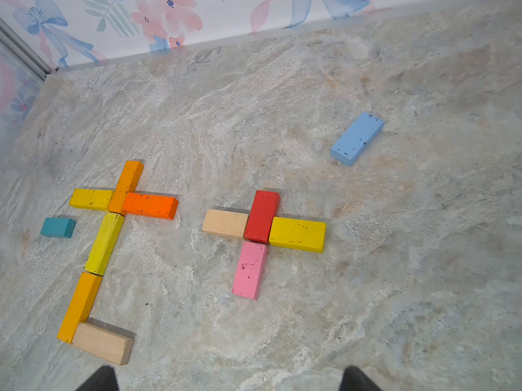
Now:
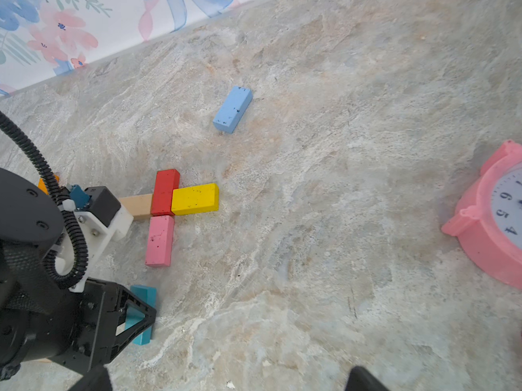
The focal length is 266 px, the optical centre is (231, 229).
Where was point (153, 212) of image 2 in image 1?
[246, 236]
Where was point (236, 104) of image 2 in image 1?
[364, 134]
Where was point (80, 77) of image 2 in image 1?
[177, 60]
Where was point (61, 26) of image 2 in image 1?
[170, 3]
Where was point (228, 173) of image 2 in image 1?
[339, 212]
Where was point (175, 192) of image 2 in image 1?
[275, 221]
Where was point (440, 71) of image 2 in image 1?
out of view
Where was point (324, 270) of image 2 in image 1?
[452, 368]
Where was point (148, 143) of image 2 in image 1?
[246, 152]
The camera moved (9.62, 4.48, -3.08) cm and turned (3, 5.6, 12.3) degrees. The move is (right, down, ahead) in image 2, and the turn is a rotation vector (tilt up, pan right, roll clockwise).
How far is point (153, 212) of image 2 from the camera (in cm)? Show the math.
Same point in image 1: (246, 236)
Lens distortion: small
Corrected for the turn = (246, 236) rotated by (-3, -5.6, -12.3) degrees = (223, 249)
Parallax in x = 223 - 153 = 70 px
Pixels from centre = 223 - 231 = -8 px
Depth = (focal length * move right - pixels from centre * move ahead) / parallax = (266 * 9.62 - (-8) * (-3.08)) / 70 = (2558.92 - 24.64) / 70 = 2534.28 / 70 = 36.2 cm
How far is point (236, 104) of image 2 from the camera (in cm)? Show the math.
Same point in image 1: (364, 134)
Lens distortion: small, but non-square pixels can throw off triangulation
Depth by eye ~ 37.1 cm
